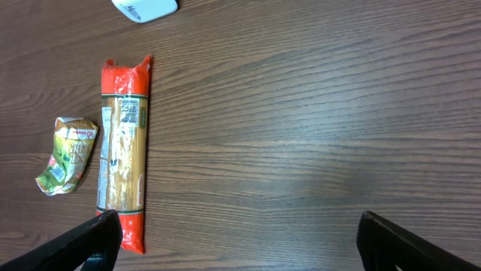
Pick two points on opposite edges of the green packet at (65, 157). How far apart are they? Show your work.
Actual span ≈ 14.3 cm
Endpoints: (52, 195), (79, 118)
Span in pixels = √((79 - 52)² + (195 - 118)²) = 82 px
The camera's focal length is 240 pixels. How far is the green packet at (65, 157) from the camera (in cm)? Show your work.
Depth = focal length × actual span / span in pixels = 240 × 14.3 / 82 = 41.9 cm
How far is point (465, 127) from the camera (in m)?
0.263
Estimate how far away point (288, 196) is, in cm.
32.4
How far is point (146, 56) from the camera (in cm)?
40.8
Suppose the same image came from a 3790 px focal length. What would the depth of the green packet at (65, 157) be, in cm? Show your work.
Depth = focal length × actual span / span in pixels = 3790 × 14.3 / 82 = 660.9 cm
